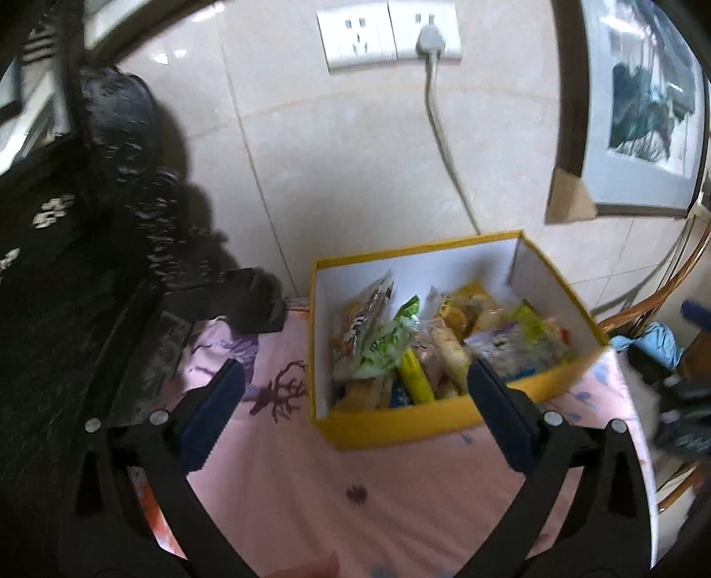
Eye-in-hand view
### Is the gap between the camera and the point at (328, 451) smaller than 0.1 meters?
no

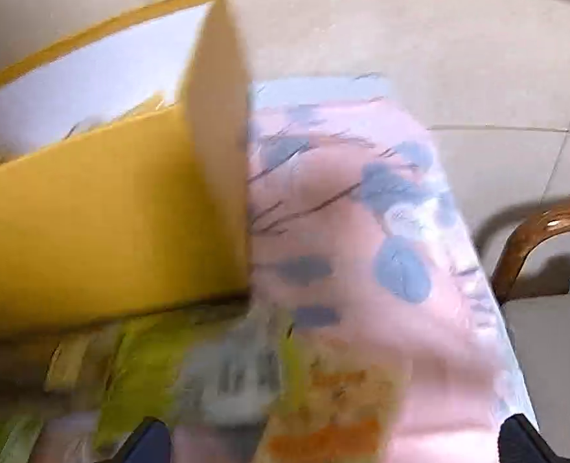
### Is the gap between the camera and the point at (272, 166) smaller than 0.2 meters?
no

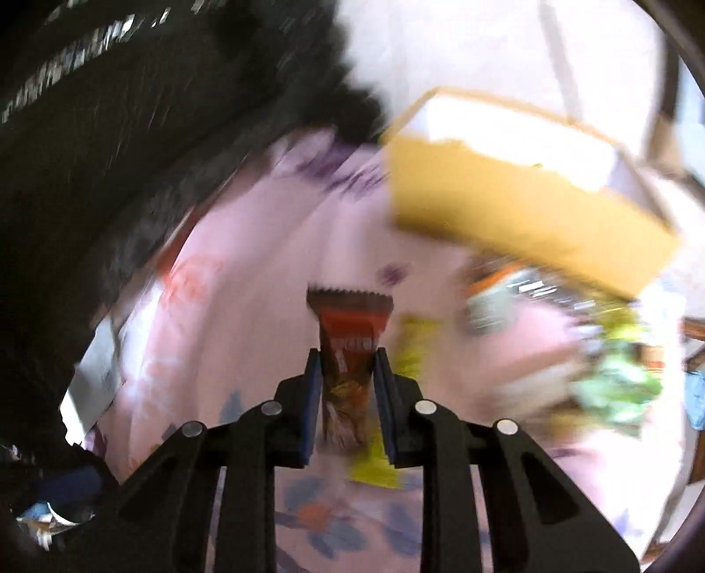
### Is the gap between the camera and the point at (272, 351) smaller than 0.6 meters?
yes

